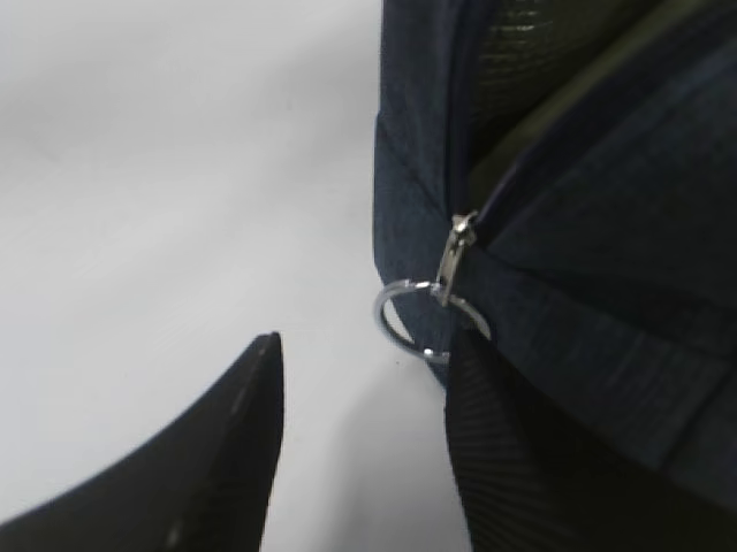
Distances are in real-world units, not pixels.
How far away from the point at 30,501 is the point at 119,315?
73 millimetres

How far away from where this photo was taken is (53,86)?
0.352m

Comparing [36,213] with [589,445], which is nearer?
[589,445]

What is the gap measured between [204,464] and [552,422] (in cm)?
4.9

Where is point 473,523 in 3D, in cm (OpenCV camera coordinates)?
(1.9, 4.9, 10.5)

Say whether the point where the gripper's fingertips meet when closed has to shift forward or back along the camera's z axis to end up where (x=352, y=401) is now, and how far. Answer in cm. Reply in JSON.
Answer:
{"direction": "forward", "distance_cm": 7.0}

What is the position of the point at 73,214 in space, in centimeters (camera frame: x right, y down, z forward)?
(-14.2, -1.9, 27.1)

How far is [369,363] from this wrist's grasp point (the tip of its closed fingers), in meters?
0.080

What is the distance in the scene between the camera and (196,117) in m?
0.314

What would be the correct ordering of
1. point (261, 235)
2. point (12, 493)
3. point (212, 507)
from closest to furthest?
point (212, 507)
point (12, 493)
point (261, 235)

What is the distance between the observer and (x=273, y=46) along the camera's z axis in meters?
0.357

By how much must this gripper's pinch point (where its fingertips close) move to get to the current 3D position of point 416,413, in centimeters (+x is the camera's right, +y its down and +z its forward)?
(1.6, 2.7, 6.5)

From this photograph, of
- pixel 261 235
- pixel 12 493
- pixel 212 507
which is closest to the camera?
pixel 212 507

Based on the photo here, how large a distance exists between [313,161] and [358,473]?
0.156 m

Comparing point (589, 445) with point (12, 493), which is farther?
point (12, 493)

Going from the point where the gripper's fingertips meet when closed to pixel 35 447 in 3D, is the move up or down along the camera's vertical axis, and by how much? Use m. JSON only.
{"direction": "down", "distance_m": 0.040}

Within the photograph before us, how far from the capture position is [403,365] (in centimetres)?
19.8

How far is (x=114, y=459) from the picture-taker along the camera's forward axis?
0.616ft

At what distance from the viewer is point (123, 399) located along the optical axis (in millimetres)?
201

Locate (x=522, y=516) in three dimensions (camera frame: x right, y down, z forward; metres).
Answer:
(0.020, 0.035, 0.075)

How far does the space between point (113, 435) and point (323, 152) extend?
0.517ft

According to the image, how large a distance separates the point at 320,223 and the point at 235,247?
38mm

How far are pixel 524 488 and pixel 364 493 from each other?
0.107 meters

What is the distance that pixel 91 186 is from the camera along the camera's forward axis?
28.4cm

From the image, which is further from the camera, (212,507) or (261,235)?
(261,235)

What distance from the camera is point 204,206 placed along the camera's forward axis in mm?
266

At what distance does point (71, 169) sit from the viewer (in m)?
0.295
